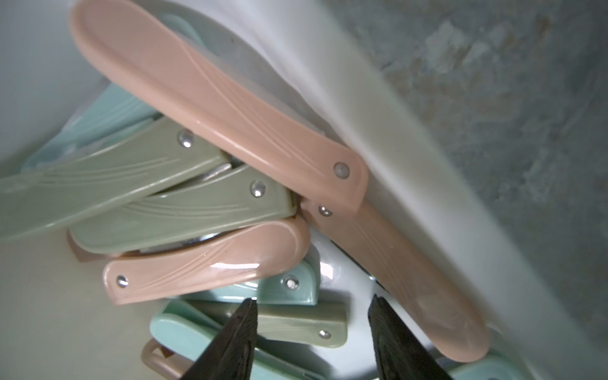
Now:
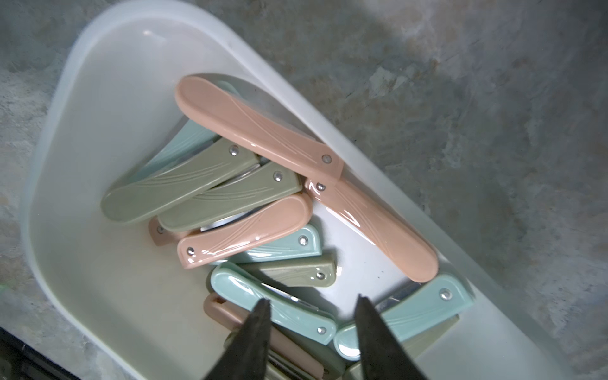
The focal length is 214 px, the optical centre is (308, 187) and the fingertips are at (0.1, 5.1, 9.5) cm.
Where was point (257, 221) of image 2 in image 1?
[221, 251]
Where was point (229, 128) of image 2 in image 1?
[175, 102]
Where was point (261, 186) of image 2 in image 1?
[230, 203]
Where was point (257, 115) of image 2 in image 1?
[229, 82]
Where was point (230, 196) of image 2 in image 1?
[179, 211]
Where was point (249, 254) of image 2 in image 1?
[211, 292]
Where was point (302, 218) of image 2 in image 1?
[292, 255]
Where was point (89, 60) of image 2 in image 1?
out of view
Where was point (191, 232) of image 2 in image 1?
[124, 253]
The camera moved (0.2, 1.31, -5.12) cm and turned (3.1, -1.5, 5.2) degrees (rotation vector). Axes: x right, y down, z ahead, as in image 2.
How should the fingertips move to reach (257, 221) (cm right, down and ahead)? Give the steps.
In image 1: (221, 251)
Lens distortion: small
With the camera's turn undone = (221, 251) rotated by (-3.1, 1.5, -5.2) degrees = (233, 271)
Shift in y = 271 − 221 = 50 px
Pixels from centre = 271 − 187 = 84 px
Depth = (focal length × move down − pixels from centre × move ahead) / shift = (214 × 1.31 − 84 × (-5.12)) / 50 = (280.34 − (-430.08)) / 50 = 710.42 / 50 = 14.2 cm
Right of the camera ≈ -3.4 cm
Down from the camera ≈ 2.1 cm
Offset = (right, down, depth) − fingertips = (-3.4, 2.1, 14.2) − (0.1, 5.1, 9.5) = (-3.5, -3.0, 4.7) cm
Would closing now pinch that exact spot? no
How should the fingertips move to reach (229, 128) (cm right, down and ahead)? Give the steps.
In image 1: (175, 102)
Lens distortion: small
With the camera's turn undone = (175, 102) rotated by (-3.1, 1.5, -5.2) degrees = (179, 128)
Shift in x = 179 − 229 = -50 px
Pixels from centre = 179 − 308 = -129 px
Depth = (focal length × move right − pixels from centre × move ahead) / shift = (214 × 0.2 − (-129) × (-5.12)) / (-50) = (42.8 − 660.48) / (-50) = -617.68 / (-50) = 12.4 cm
Right of the camera ≈ -4.6 cm
Down from the camera ≈ -3.2 cm
Offset = (right, down, depth) − fingertips = (-4.6, -3.2, 12.4) − (0.1, 5.1, 9.5) = (-4.7, -8.3, 2.9) cm
Would closing now pinch that exact spot? no
